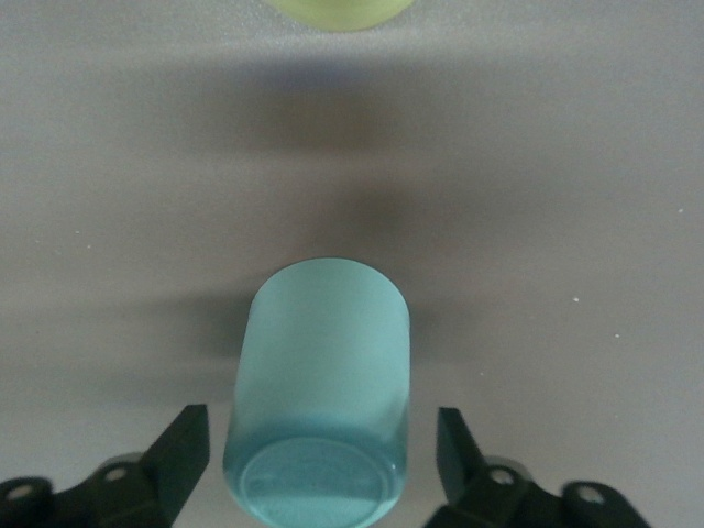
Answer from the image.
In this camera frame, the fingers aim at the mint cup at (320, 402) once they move up.
